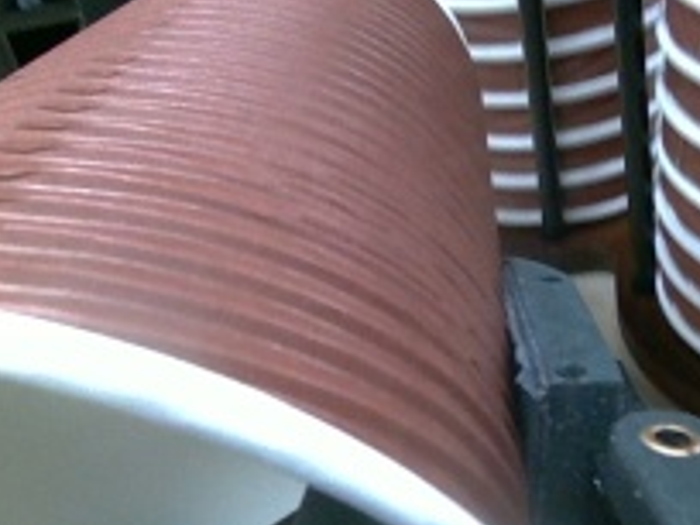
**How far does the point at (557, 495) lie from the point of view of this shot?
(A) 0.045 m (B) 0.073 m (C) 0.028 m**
(B)

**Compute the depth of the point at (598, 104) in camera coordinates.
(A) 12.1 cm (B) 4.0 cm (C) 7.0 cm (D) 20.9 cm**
(D)

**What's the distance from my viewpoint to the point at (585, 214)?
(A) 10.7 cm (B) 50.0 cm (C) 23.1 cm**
(C)

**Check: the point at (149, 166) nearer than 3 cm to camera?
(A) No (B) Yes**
(A)

